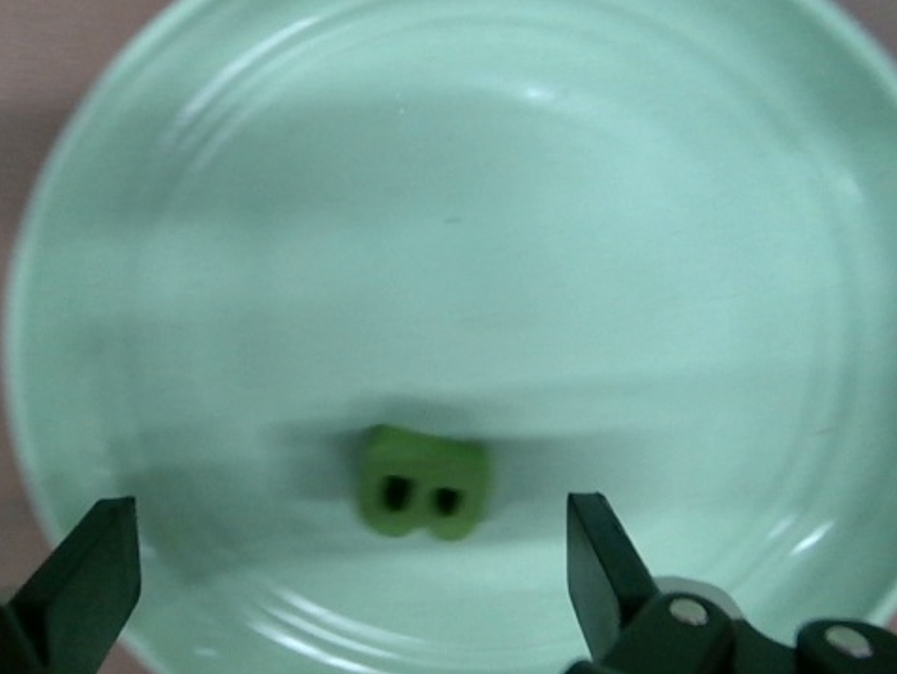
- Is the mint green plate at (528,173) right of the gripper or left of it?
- Right
